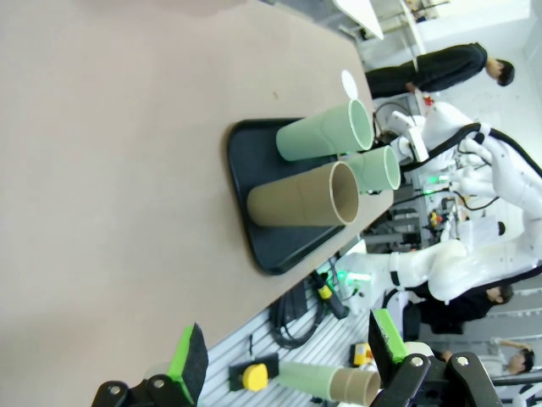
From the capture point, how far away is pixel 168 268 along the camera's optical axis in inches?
14.59

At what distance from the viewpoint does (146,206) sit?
0.357 m

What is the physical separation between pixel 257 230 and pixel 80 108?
1.057 feet

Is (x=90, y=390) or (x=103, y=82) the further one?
(x=103, y=82)

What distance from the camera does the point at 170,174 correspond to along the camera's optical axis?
0.389 m

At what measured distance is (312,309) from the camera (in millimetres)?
843

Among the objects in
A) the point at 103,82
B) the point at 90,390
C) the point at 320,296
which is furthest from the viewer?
the point at 320,296

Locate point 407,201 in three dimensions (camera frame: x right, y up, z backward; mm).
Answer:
(1075, 53, -2255)

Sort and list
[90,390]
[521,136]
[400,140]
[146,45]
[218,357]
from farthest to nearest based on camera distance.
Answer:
[521,136]
[400,140]
[218,357]
[146,45]
[90,390]

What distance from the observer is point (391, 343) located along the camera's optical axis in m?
0.102

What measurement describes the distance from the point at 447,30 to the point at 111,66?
379.7 centimetres

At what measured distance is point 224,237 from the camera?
0.447 m

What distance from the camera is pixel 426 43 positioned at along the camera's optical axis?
2.956m

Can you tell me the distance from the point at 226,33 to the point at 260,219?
339 millimetres

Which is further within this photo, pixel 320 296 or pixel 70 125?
pixel 320 296

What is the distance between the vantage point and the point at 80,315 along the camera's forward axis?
0.275 metres

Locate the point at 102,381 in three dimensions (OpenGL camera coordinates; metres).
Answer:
(-0.192, -0.198, -0.275)

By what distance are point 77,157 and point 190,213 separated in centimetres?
16.9

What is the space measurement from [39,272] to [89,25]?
0.306 meters

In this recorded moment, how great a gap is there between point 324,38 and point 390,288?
80.5cm

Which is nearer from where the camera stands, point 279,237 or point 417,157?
point 279,237

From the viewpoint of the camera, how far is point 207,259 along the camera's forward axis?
42.0cm

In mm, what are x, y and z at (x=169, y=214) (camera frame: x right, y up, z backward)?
(-129, -9, -381)
